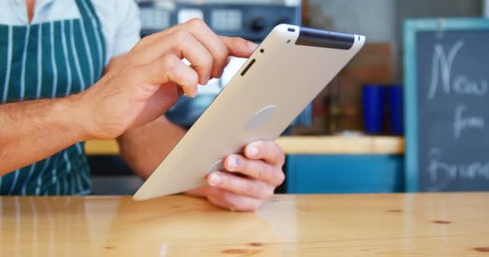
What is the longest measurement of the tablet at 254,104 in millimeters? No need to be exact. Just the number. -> 253
